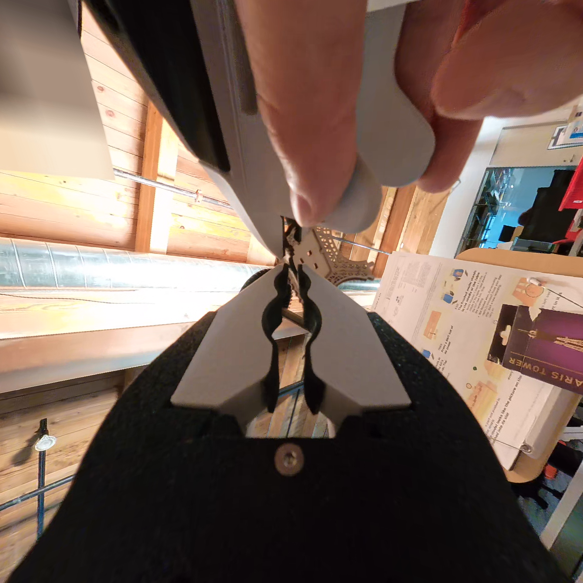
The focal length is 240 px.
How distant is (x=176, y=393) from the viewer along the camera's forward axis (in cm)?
6.6

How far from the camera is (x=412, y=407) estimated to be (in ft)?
0.21

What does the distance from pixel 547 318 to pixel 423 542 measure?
1.386 ft

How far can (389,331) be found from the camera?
8.8cm

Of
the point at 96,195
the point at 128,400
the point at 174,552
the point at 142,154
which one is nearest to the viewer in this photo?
the point at 174,552

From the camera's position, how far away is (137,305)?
183.6 centimetres

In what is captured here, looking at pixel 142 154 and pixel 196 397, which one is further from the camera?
pixel 142 154

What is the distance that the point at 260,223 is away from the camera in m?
0.10

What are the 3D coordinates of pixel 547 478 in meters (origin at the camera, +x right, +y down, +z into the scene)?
(2.411, 1.760, 2.308)

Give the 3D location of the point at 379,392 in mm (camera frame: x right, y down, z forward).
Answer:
(24, 28, 67)

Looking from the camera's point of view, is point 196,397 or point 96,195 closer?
point 196,397

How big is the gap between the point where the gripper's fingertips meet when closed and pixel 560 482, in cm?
348.8

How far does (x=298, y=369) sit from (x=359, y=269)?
168.85 inches

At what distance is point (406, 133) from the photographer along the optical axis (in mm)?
77

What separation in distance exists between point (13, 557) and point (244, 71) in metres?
4.24

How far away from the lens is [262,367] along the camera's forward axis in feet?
0.24

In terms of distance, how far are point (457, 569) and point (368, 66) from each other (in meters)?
0.11

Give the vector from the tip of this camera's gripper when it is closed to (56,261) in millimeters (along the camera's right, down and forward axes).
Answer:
(-1244, -146, 1143)

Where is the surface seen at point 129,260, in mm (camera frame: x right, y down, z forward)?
(-1023, -196, 1542)

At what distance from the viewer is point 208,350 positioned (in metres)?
0.08

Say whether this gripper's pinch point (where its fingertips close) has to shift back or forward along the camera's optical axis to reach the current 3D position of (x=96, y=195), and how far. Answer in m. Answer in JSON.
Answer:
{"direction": "forward", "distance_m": 1.762}

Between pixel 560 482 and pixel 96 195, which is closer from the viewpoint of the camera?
pixel 96 195

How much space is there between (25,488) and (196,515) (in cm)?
361.5

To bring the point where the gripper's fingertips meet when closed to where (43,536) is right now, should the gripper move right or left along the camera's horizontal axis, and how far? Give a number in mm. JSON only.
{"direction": "left", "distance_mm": 45}

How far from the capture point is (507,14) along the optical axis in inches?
1.61

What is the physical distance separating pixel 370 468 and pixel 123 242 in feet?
8.53

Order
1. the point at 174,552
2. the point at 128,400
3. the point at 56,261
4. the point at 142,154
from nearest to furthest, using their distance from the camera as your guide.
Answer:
1. the point at 174,552
2. the point at 128,400
3. the point at 56,261
4. the point at 142,154
